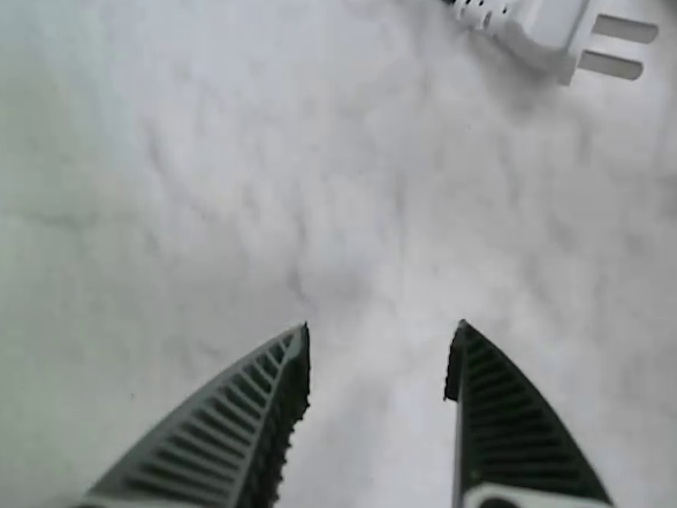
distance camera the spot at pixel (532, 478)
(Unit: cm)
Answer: About 9 cm
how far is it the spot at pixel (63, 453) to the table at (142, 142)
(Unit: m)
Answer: About 0.10 m
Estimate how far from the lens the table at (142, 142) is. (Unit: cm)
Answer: About 15 cm
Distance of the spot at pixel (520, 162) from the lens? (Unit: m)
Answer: About 0.14 m
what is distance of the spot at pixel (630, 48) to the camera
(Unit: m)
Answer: About 0.13 m
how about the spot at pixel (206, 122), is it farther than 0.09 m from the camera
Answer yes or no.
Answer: Yes
